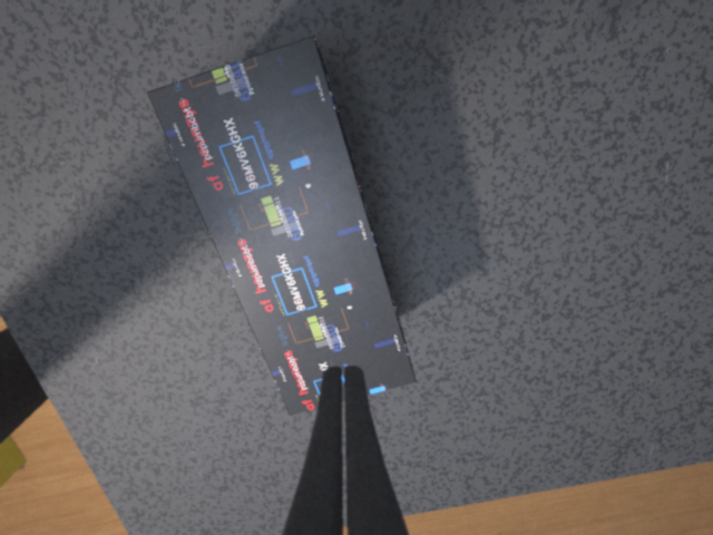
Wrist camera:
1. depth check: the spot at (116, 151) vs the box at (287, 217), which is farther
the spot at (116, 151)
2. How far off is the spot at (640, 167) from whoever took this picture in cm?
about 30 cm
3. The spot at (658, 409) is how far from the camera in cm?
about 38 cm
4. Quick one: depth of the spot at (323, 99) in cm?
about 20 cm
